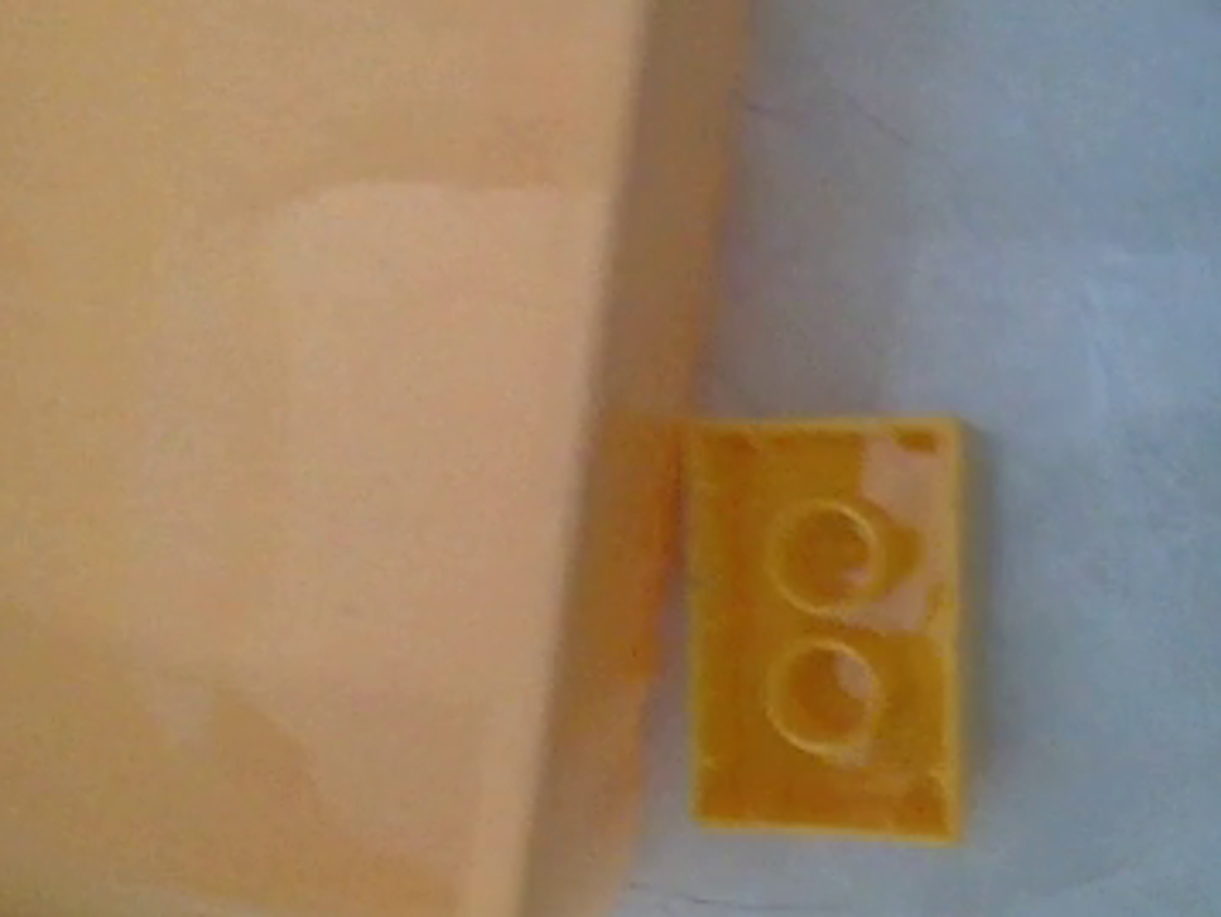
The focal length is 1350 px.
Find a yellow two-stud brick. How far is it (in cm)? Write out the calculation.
Position in the image: (832, 624)
Opposite edges: (829, 422), (829, 833)
Size in the image = 833 − 422 = 411 px
Real size ≈ 5.0 cm
Distance = focal length × real size ÷ size in the image = 1350 × 5.0 ÷ 411 = 16.4 cm
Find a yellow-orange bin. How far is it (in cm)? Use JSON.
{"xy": [182, 357], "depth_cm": 20.2}
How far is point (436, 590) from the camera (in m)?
0.191
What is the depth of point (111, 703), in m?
0.207
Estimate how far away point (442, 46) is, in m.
0.190
